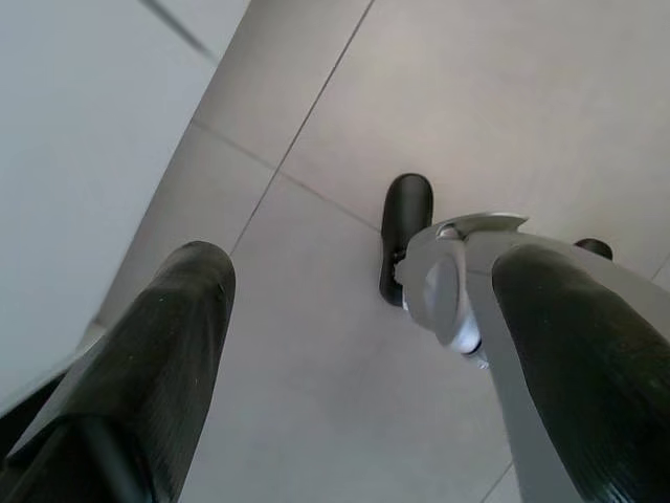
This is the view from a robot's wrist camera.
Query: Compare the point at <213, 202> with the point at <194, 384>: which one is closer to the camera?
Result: The point at <194, 384>
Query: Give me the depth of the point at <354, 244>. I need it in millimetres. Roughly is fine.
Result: 636 millimetres
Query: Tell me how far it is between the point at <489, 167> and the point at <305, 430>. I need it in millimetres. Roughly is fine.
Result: 496 millimetres
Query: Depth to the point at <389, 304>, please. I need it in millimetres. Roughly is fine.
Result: 649 millimetres
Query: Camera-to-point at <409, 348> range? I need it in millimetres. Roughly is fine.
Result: 657 millimetres
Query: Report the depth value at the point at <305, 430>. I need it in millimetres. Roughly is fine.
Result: 685 millimetres
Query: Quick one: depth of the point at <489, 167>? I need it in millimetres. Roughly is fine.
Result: 613 millimetres
